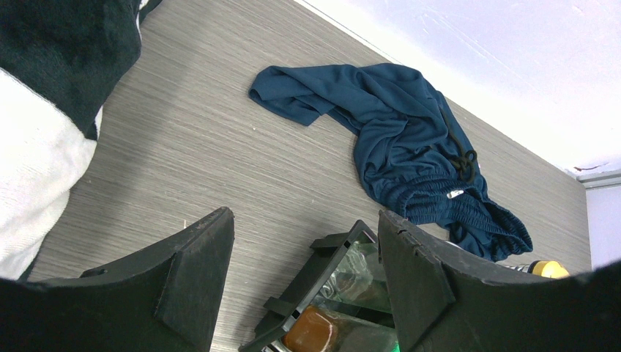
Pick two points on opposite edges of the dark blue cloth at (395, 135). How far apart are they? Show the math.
True size ≈ 44.9 cm
Edge pixels: (313, 67), (531, 247)
Size in the image = √((531 − 313)² + (247 − 67)²) = 283 px
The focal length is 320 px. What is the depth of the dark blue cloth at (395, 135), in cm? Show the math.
Depth = focal length × true size / size in the image = 320 × 44.9 / 283 = 50.8 cm
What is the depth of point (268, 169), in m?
0.403
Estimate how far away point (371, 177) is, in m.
0.452
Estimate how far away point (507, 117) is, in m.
0.651
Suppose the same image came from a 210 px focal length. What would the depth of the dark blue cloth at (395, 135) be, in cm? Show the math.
Depth = focal length × true size / size in the image = 210 × 44.9 / 283 = 33.3 cm
